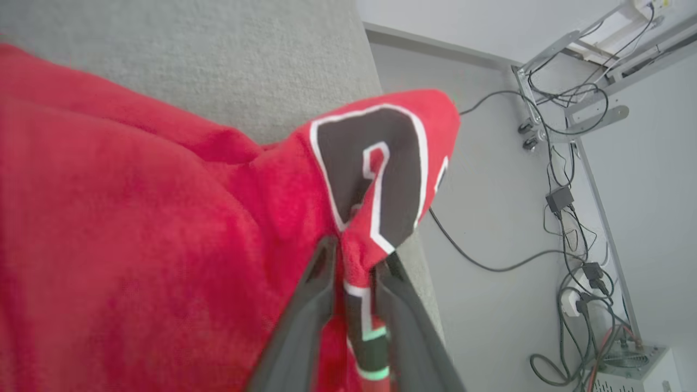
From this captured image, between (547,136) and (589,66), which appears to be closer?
(547,136)

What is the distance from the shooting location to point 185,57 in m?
0.179

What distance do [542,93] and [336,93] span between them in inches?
40.43

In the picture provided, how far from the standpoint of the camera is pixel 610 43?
1.001 meters

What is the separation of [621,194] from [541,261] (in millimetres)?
359

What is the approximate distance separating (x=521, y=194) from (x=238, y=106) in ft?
2.884

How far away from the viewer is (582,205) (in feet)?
2.955

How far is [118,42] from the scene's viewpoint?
16.2 centimetres

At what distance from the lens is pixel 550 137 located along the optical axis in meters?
0.896

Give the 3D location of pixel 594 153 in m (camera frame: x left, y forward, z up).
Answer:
(-0.832, 0.880, 0.137)

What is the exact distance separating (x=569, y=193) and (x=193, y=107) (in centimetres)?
109.1

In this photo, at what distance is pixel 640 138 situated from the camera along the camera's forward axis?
0.728m

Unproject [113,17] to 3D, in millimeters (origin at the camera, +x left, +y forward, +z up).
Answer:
(151, 166, 114)

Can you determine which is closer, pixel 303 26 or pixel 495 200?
pixel 303 26

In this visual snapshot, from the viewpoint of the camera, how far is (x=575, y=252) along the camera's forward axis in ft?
2.734

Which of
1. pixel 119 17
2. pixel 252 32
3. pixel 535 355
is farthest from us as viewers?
pixel 535 355

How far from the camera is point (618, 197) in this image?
2.726 ft

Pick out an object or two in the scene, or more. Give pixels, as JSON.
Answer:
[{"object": "garment", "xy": [135, 217]}]
